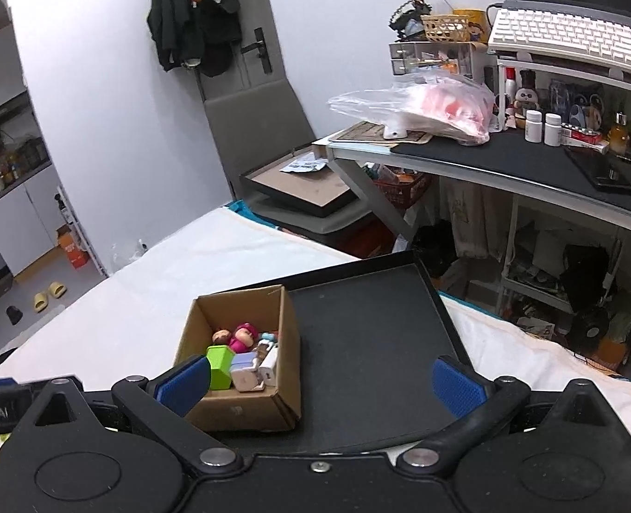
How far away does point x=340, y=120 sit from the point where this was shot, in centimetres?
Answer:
114 cm from the camera.
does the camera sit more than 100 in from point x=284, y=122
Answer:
no
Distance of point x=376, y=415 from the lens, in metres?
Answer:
Estimated at 0.40 m.
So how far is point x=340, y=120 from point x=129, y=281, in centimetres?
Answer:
Roughly 85 cm in a straight line.
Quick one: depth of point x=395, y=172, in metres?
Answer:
Close to 0.90 m.
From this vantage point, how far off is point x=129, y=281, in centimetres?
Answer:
79 cm from the camera.
